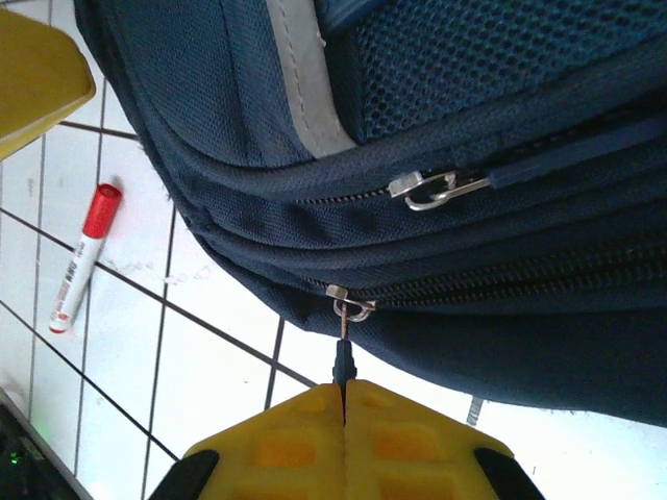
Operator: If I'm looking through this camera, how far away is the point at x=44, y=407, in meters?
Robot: 0.391 meters.
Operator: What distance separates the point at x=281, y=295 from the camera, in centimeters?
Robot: 12.9 centimeters.
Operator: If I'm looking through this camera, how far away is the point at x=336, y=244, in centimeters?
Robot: 10.6 centimeters.
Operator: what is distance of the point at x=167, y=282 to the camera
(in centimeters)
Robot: 26.5 centimeters.
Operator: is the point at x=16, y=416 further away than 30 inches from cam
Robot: Nope.
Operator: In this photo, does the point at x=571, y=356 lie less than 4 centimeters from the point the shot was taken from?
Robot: Nope.
